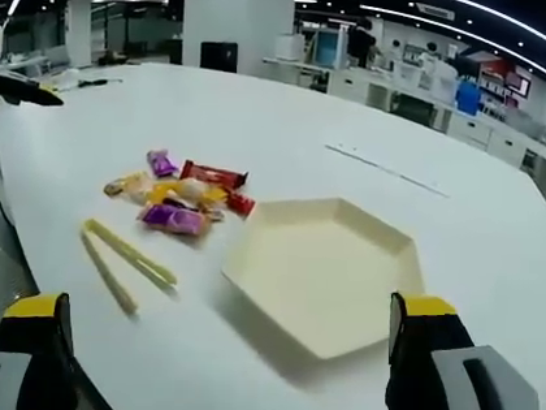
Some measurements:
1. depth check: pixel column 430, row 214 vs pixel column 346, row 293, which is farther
Pixel column 430, row 214.
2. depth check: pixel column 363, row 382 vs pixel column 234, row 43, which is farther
Pixel column 234, row 43.
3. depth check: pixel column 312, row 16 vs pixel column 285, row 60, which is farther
Pixel column 312, row 16.
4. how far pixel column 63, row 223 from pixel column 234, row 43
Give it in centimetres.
287.1 centimeters.
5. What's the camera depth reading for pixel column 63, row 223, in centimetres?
27.0 centimeters.
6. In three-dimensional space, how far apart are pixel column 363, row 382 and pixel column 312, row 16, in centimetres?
678.5 centimeters.
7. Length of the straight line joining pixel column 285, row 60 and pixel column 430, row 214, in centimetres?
256.2 centimeters.
